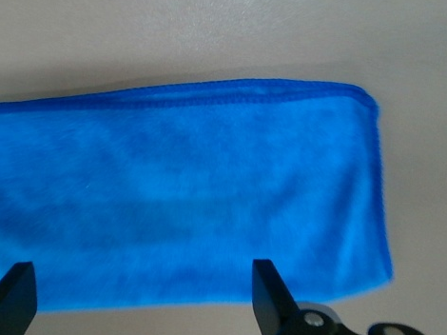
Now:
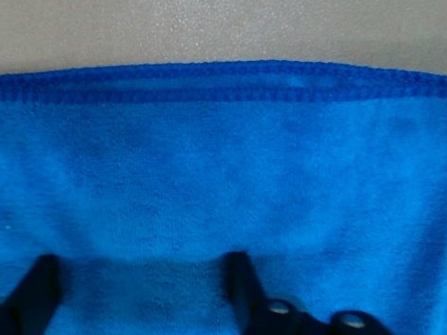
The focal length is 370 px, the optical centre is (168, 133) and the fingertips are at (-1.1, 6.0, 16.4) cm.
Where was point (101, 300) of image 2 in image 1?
[147, 226]
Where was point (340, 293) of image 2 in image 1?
[294, 216]
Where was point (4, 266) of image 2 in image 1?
[85, 209]
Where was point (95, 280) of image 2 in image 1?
[143, 214]
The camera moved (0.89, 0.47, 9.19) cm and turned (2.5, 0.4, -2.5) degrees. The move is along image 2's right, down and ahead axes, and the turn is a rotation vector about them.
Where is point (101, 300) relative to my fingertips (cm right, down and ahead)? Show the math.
Match in image 1: (147, 226)
Lens distortion: small
Without the rotation = (147, 226) rotated by (-2.5, -0.4, 2.5) degrees = (140, 242)
Shift in y = 242 - 300 = -58 px
Pixels from centre = 242 - 133 = 109 px
Depth = (focal length × move down - pixels from centre × move ahead) / shift = (370 × 0.47 - 109 × 9.19) / (-58) = (173.9 - 1001.71) / (-58) = -827.81 / (-58) = 14.3 cm
Right of the camera = (x - centre x) × depth / focal length = (101 - 168) × 14.3 / 370 = -2.6 cm
Down from the camera = (y - centre y) × depth / focal length = (300 - 133) × 14.3 / 370 = 6.5 cm
From the fingertips = (right, down, depth) - fingertips = (-2.6, 6.5, 14.3) - (-1.1, 6.0, 16.4) = (-1.5, 0.5, -2.1) cm
Between the fingers? yes
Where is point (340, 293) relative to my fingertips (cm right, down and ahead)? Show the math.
Match in image 1: (294, 216)
Lens distortion: small
Without the rotation = (294, 216) rotated by (-2.5, -0.4, 2.5) degrees = (288, 238)
Shift in y = 238 - 293 = -55 px
Pixels from centre = 238 - 133 = 105 px
Depth = (focal length × move down - pixels from centre × move ahead) / shift = (370 × 0.47 - 105 × 9.19) / (-55) = (173.9 - 964.95) / (-55) = -791.05 / (-55) = 14.4 cm
Right of the camera = (x - centre x) × depth / focal length = (340 - 168) × 14.4 / 370 = 6.7 cm
Down from the camera = (y - centre y) × depth / focal length = (293 - 133) × 14.4 / 370 = 6.2 cm
From the fingertips = (right, down, depth) - fingertips = (6.7, 6.2, 14.4) - (-1.1, 6.0, 16.4) = (7.8, 0.2, -2.0) cm
Between the fingers? no
